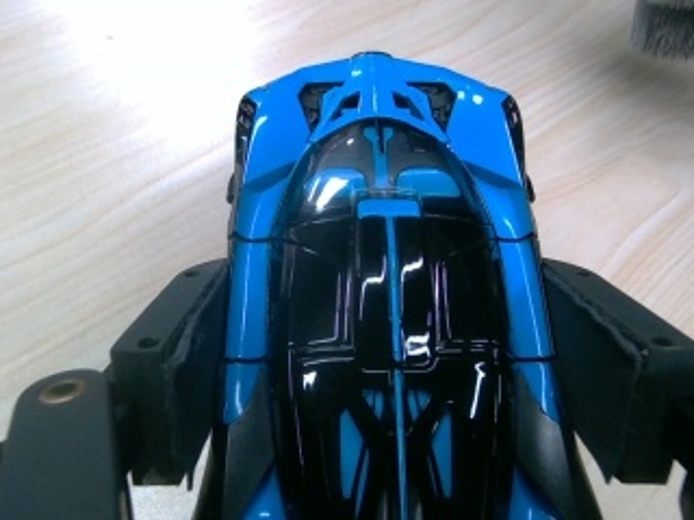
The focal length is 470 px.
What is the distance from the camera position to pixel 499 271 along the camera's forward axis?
0.274 feet

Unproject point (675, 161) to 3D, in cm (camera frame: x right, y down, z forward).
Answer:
(15.3, -4.6, 22.1)

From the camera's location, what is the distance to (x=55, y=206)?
18.0 centimetres

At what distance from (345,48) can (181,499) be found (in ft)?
0.713

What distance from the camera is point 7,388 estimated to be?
0.145 m

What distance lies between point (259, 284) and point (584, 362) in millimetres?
56

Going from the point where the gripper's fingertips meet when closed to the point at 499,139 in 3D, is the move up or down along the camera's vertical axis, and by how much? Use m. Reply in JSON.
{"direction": "up", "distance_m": 0.032}

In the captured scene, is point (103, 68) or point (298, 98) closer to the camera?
point (298, 98)

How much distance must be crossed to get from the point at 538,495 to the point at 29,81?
0.844 feet

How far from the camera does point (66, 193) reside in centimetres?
18.4

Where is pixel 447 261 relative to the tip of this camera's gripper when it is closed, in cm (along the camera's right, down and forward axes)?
(1.0, -0.7, -3.3)

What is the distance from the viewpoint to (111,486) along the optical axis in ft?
0.154

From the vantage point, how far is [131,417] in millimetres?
63

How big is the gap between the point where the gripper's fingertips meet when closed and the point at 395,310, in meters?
0.037

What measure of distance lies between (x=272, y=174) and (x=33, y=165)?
153 millimetres

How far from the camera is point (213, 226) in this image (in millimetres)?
182

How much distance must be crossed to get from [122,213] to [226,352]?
12.5cm

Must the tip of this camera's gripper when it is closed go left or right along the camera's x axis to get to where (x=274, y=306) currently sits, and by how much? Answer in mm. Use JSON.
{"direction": "left", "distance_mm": 20}

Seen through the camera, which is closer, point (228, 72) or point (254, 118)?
point (254, 118)

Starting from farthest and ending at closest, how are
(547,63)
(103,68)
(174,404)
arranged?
1. (547,63)
2. (103,68)
3. (174,404)

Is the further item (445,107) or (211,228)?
(211,228)

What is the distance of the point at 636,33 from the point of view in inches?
8.71

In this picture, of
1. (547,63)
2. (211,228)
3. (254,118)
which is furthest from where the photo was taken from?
(547,63)

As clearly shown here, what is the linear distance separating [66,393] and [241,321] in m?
0.029

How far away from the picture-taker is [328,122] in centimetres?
9.7

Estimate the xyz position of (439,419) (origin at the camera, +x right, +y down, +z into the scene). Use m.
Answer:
(0.014, 0.024, 0.072)

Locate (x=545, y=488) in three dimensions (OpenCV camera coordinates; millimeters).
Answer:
(30, 34, 71)
